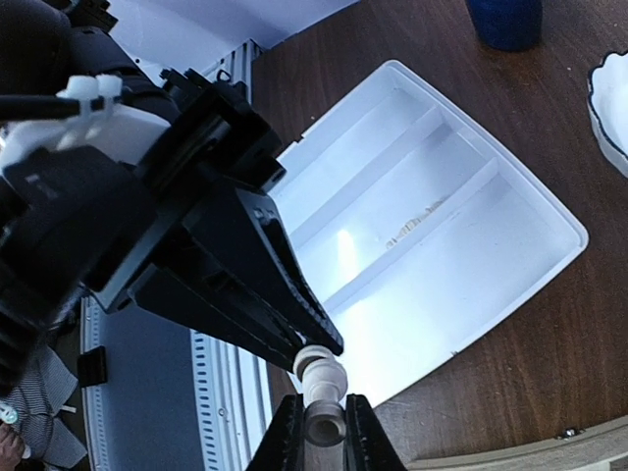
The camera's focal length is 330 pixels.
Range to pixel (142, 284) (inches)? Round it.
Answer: In camera coordinates, pixel (142, 284) has a depth of 4 inches.
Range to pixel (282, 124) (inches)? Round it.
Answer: In camera coordinates, pixel (282, 124) has a depth of 17 inches.
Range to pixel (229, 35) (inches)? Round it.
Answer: In camera coordinates, pixel (229, 35) has a depth of 21 inches.
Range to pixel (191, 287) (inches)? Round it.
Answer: In camera coordinates, pixel (191, 287) has a depth of 4 inches.
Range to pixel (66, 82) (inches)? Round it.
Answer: In camera coordinates, pixel (66, 82) has a depth of 4 inches.
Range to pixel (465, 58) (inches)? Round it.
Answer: In camera coordinates, pixel (465, 58) has a depth of 13 inches.
